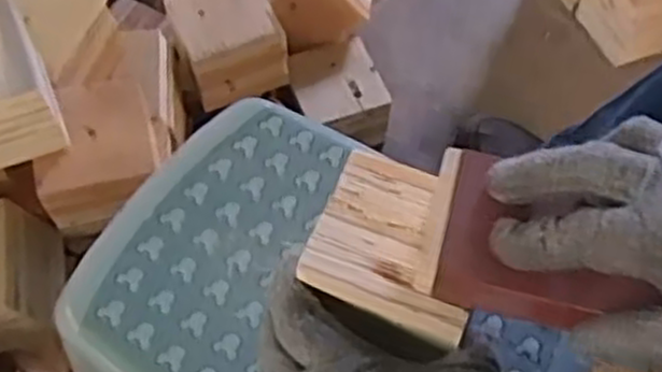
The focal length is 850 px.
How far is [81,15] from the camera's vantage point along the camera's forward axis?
28.90 inches

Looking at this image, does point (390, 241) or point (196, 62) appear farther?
point (196, 62)

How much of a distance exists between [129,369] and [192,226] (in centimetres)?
9.9

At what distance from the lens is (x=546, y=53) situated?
100.3cm

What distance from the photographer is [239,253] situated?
544 mm

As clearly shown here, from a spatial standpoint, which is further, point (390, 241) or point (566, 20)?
point (566, 20)

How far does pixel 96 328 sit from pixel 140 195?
96mm

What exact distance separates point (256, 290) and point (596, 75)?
61.6 centimetres

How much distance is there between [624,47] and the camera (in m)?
1.01

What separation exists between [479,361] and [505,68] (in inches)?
23.56

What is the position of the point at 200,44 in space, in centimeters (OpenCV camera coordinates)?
(-12.6, -13.7, 83.0)

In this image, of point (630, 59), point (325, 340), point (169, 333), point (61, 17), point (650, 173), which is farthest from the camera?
point (630, 59)

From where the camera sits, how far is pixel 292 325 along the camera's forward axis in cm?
43.0

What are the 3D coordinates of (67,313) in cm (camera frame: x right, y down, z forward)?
(-16.6, 8.0, 53.9)

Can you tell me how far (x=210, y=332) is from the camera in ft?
1.69

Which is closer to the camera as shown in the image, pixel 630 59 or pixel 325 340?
pixel 325 340

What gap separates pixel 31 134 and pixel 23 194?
10.0 cm

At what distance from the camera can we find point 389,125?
0.94 m

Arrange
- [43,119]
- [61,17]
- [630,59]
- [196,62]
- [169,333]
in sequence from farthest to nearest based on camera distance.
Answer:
[630,59]
[196,62]
[61,17]
[43,119]
[169,333]

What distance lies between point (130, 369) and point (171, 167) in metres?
0.14

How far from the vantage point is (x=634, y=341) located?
36.9 centimetres

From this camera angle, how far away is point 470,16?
1.06m

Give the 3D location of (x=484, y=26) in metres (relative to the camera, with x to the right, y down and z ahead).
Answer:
(0.192, -0.199, 1.051)
